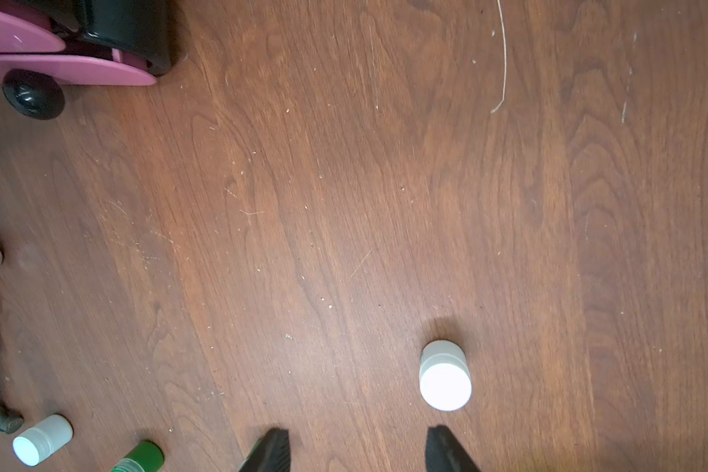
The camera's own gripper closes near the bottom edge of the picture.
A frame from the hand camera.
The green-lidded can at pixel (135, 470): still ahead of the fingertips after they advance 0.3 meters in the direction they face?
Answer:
No.
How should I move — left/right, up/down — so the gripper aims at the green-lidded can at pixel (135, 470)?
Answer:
0.218 meters left and 0.202 meters down.
